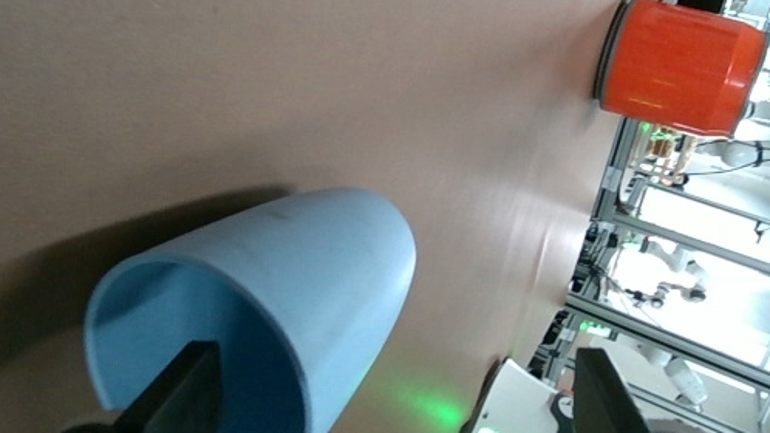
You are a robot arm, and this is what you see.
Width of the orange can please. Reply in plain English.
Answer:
19.2 cm or so.
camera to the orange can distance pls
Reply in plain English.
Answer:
I'd say 79.8 cm.
